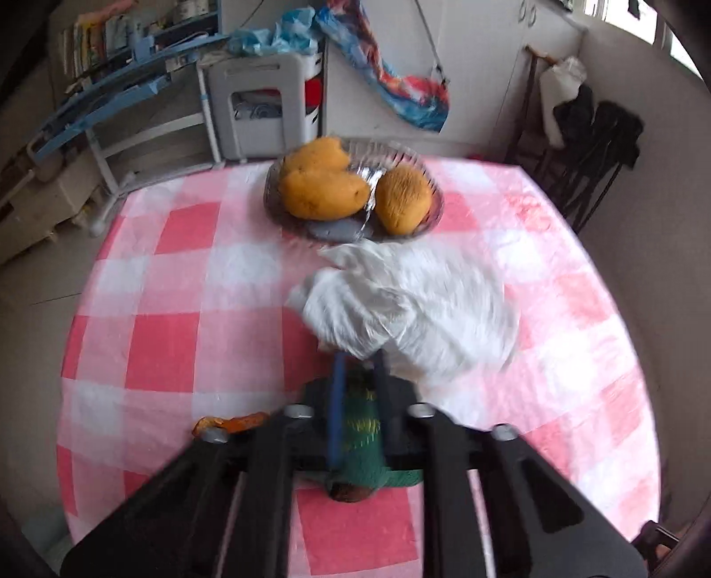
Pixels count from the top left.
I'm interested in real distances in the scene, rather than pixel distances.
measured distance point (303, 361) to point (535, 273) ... 19.8 centimeters
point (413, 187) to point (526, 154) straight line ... 133.3 centimeters
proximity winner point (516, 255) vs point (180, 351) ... Point (180, 351)
